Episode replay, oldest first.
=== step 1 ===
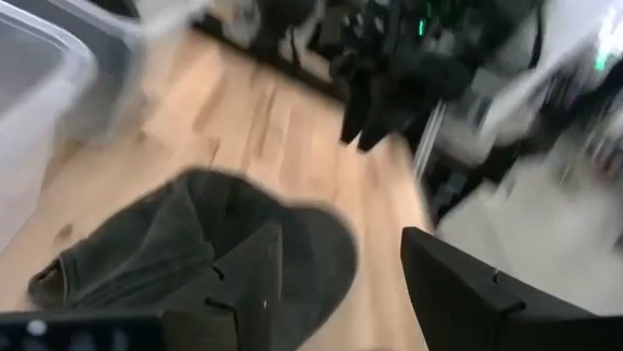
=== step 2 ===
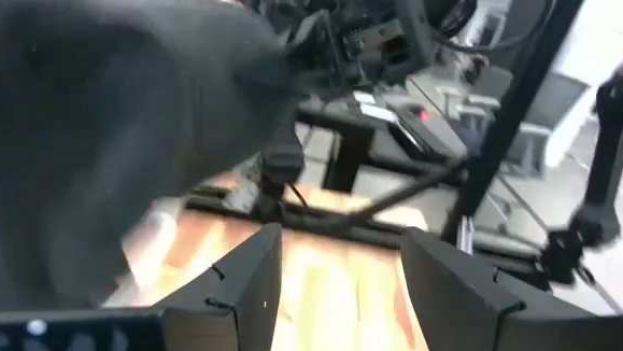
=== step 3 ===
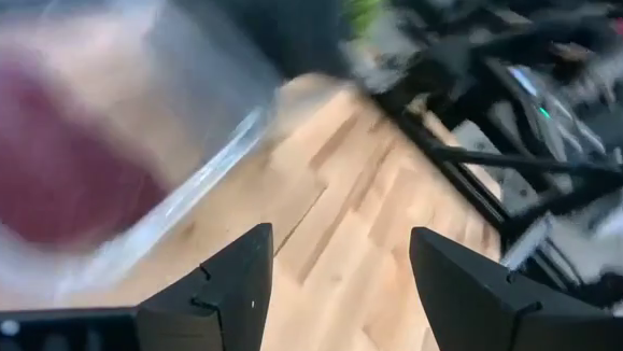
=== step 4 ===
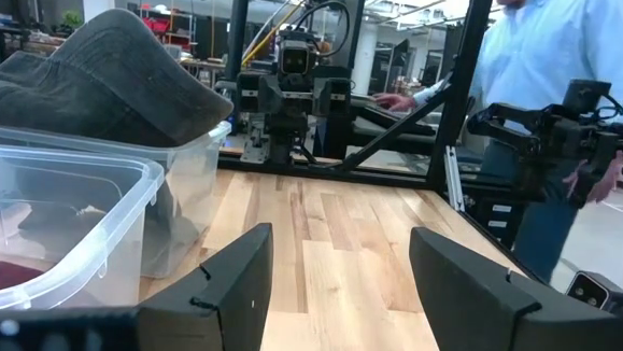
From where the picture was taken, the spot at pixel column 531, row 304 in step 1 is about 2.4 in away.
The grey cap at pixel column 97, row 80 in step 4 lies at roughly 12.1 in from the camera.
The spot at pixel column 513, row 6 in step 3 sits 15.6 in from the camera.
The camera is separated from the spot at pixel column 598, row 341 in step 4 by 1.8 in.
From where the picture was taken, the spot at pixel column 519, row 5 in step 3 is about 15.4 in away.
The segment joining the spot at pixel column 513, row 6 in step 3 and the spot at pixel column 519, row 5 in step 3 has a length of 0.2 in.
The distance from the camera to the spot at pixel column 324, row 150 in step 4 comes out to 40.5 in.
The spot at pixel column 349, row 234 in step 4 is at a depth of 20.0 in.
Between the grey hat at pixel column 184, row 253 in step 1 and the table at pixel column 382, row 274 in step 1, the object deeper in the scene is the table.
